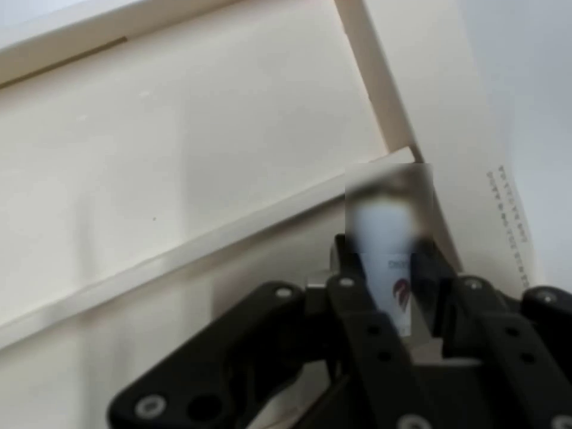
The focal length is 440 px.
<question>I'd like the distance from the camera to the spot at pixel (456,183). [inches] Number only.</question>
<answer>7</answer>
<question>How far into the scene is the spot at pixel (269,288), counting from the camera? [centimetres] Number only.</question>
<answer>12</answer>
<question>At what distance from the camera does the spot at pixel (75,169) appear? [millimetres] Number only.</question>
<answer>169</answer>
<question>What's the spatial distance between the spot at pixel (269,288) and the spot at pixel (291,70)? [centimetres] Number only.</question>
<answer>10</answer>
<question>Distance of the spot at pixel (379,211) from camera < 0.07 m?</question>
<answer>No.</answer>
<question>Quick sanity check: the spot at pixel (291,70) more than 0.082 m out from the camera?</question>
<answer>Yes.</answer>
